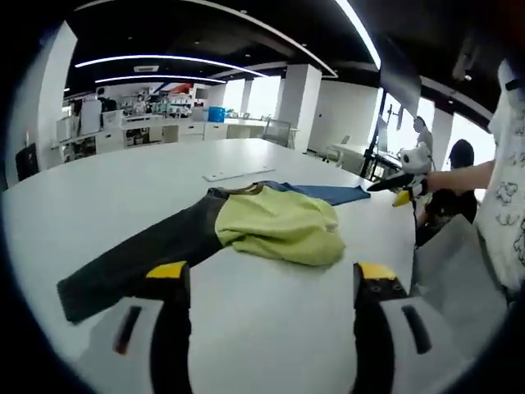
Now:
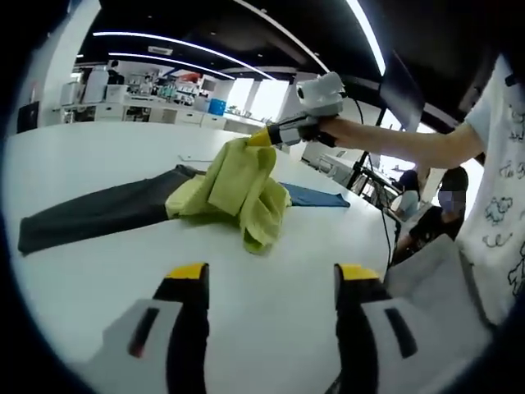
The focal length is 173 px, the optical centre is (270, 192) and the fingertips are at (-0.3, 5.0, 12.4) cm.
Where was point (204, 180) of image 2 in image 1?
[243, 202]
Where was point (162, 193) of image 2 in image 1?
[209, 222]
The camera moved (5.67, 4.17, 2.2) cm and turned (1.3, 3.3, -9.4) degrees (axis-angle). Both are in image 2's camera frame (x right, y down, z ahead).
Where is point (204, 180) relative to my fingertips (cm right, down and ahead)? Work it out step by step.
In image 1: (243, 202)
Lens distortion: too large to triangulate
Depth: about 27.7 cm
Right of the camera: about -11.0 cm
Down from the camera: about -1.9 cm
From the fingertips = (right, down, depth) - fingertips = (-11.0, -1.9, 27.7) - (-0.3, 5.0, 12.4) = (-10.7, -6.9, 15.3) cm
Would the fingertips close on that exact spot? no
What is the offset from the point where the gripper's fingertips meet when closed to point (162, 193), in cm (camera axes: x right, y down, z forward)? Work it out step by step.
In image 1: (209, 222)
Lens distortion: too large to triangulate
Depth: about 27.9 cm
Right of the camera: about -20.1 cm
Down from the camera: about 0.2 cm
From the fingertips = (right, down, depth) - fingertips = (-20.1, 0.2, 27.9) - (-0.3, 5.0, 12.4) = (-19.8, -4.8, 15.5) cm
Would the fingertips close on that exact spot? no
